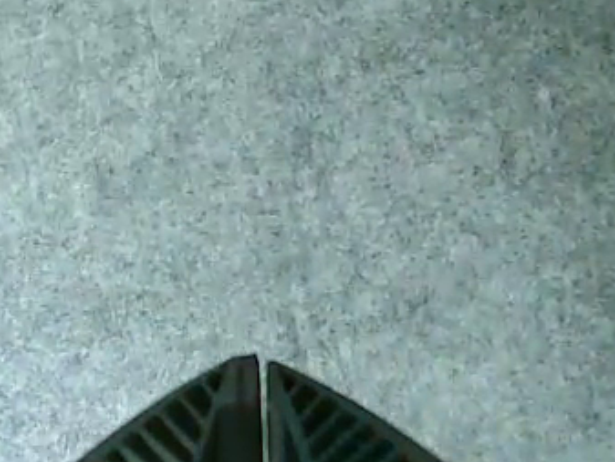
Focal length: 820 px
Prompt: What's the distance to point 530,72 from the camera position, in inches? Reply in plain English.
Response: Point 530,72 sits 10.1 inches from the camera.

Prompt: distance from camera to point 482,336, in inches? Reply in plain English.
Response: The picture puts point 482,336 at a depth of 10.4 inches.

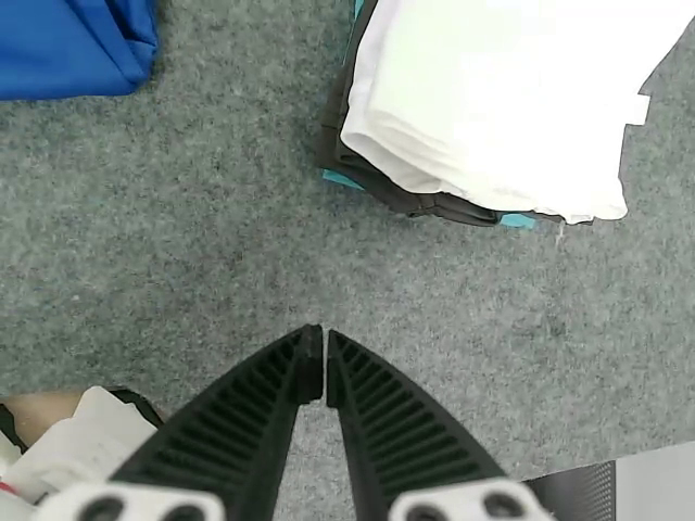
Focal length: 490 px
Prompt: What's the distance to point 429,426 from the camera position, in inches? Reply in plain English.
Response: Point 429,426 sits 3.8 inches from the camera.

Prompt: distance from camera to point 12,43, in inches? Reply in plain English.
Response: The picture puts point 12,43 at a depth of 7.5 inches.

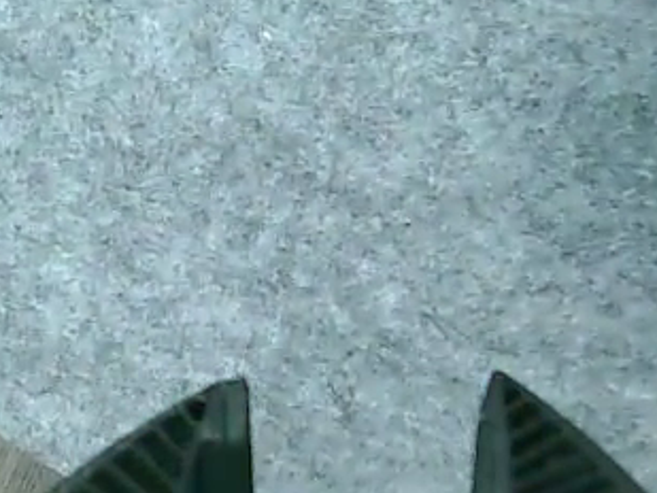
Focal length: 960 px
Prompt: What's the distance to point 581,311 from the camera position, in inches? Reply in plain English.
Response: Point 581,311 sits 8.0 inches from the camera.

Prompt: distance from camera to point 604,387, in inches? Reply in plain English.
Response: The picture puts point 604,387 at a depth of 8.1 inches.

